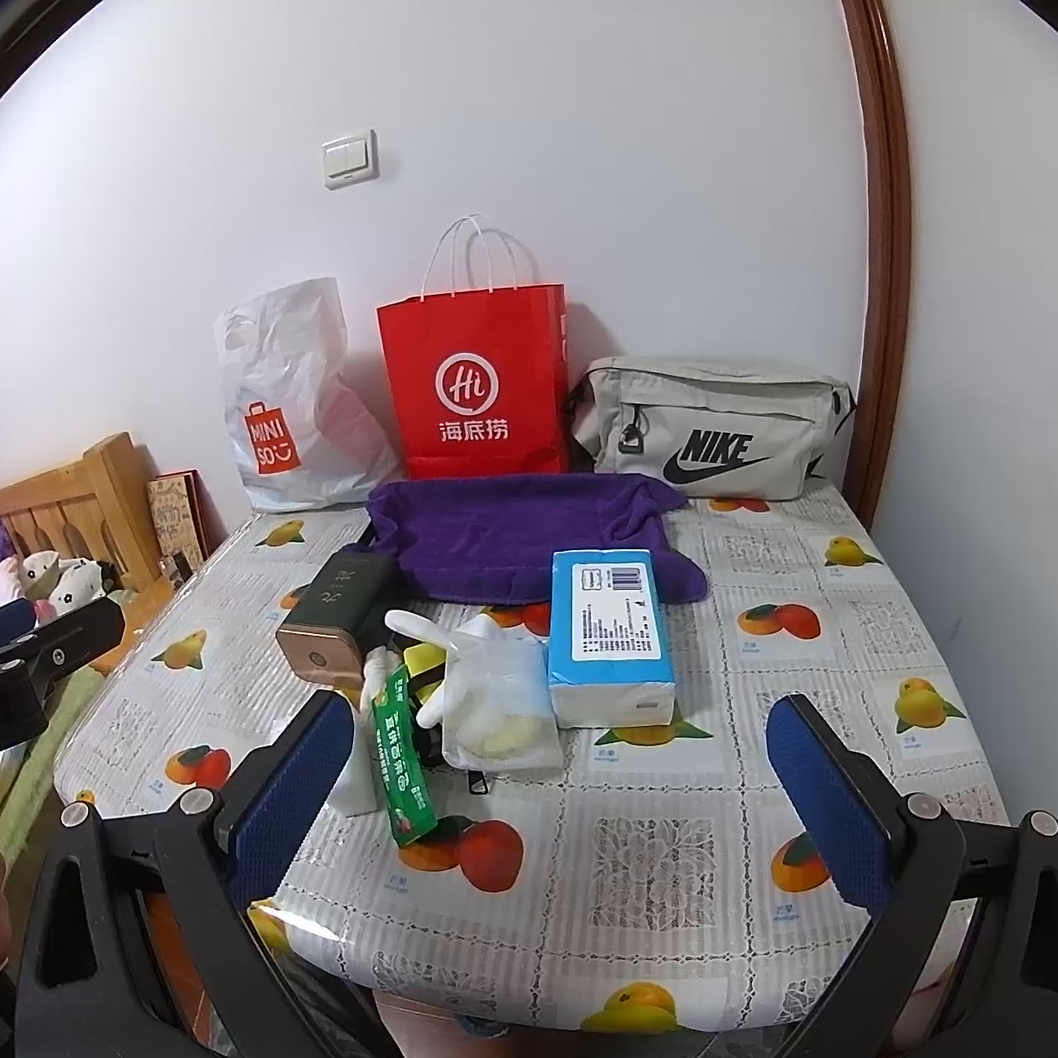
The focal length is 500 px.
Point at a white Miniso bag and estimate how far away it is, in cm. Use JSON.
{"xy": [308, 446], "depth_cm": 59.8}
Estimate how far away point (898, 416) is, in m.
0.643
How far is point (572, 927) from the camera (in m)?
0.240
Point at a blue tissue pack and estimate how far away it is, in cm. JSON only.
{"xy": [611, 662], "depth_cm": 34.9}
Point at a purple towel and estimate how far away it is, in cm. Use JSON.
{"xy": [461, 538], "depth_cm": 59.4}
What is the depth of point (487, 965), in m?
0.219
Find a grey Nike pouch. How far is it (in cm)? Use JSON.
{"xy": [710, 427], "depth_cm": 60.5}
